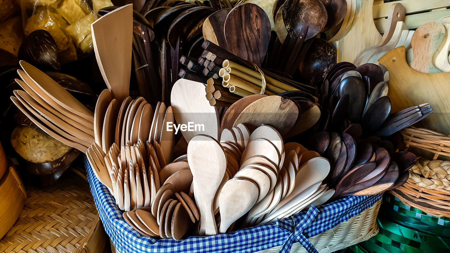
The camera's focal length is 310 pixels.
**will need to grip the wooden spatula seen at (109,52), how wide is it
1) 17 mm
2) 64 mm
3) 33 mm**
2)

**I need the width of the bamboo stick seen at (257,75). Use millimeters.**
10 mm

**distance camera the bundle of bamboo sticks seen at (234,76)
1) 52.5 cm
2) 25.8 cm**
1)

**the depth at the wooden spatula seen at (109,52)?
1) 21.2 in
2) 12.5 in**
1)

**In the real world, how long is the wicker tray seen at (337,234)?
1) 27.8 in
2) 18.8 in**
2)

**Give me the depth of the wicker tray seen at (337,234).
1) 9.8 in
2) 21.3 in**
2)

